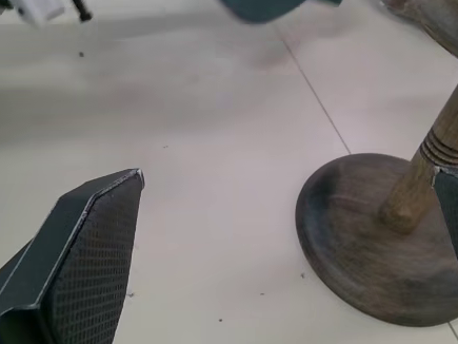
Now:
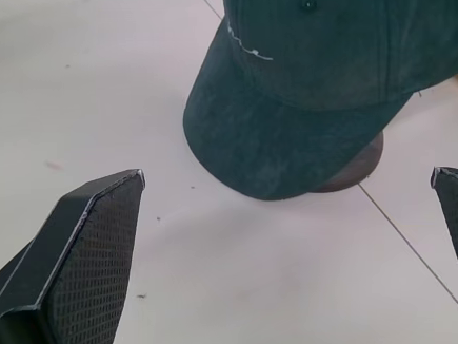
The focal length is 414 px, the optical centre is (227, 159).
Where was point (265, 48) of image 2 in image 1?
moved
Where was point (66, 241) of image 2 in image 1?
on the gripper
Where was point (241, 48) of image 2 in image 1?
moved
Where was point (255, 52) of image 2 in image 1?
moved
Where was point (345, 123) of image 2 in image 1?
moved
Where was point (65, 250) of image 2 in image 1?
on the gripper
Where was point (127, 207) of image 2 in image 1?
on the gripper
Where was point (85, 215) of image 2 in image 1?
on the gripper
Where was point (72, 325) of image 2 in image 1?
on the gripper
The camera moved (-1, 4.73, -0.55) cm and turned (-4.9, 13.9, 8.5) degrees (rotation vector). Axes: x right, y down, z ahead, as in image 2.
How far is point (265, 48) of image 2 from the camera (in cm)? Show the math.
Same point in image 1: it moved, so can't triangulate
Depth by eye ≈ 21.1 cm
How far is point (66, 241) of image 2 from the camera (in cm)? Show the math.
Same point in image 1: it moves with the camera, so can't triangulate
Depth by eye ≈ 6.6 cm
